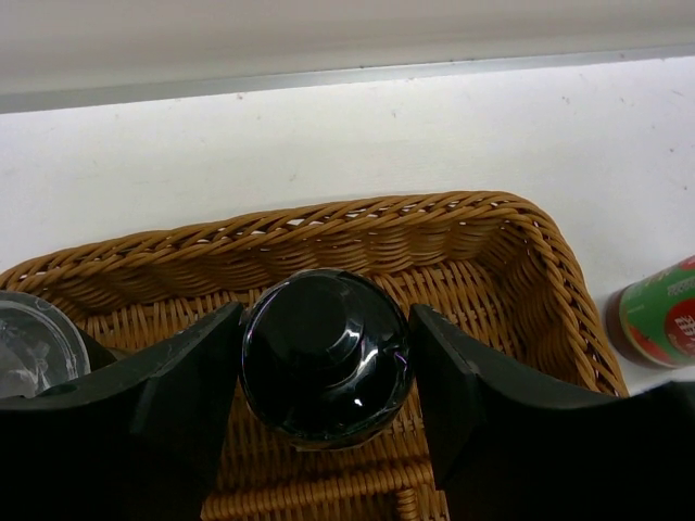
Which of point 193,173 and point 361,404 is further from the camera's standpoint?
point 193,173

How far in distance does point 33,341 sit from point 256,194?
0.191 m

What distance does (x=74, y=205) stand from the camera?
11.18 inches

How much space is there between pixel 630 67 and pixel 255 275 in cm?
33.9

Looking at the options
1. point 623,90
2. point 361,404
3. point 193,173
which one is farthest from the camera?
point 623,90

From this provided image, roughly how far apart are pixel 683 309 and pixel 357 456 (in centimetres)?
17.8

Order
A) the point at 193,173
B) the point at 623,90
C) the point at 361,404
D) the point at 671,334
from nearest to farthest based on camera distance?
the point at 361,404 → the point at 671,334 → the point at 193,173 → the point at 623,90

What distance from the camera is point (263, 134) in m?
0.307

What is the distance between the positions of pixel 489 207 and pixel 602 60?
0.238 metres

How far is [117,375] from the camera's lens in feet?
0.275

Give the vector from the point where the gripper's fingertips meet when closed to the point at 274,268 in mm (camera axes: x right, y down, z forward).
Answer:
(-32, -15, 87)

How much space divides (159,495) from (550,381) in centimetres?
7.9

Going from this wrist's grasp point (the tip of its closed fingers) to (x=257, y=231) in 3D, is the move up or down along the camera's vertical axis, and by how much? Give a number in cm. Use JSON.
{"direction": "up", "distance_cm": 3.5}

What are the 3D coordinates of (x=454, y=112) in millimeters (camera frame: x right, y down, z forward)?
(86, -116, 316)

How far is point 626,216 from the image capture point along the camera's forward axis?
11.31 inches

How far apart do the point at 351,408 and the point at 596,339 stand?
0.141 meters

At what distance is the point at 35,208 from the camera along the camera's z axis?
0.283m

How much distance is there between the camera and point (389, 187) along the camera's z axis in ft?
0.960

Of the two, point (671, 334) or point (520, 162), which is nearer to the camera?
point (671, 334)

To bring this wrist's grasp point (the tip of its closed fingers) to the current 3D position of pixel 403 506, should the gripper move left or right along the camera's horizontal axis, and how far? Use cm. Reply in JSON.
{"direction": "right", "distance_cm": 3.1}

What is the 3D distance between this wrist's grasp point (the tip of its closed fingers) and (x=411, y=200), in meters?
0.094

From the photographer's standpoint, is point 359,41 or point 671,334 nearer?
point 671,334

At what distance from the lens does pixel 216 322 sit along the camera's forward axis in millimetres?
122

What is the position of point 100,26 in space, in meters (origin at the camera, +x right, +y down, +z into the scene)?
(-0.174, -0.175, 0.305)

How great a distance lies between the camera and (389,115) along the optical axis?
315 millimetres

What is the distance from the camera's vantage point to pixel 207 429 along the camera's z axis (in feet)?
0.361

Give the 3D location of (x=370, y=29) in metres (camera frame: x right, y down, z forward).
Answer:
(0.025, -0.189, 0.335)
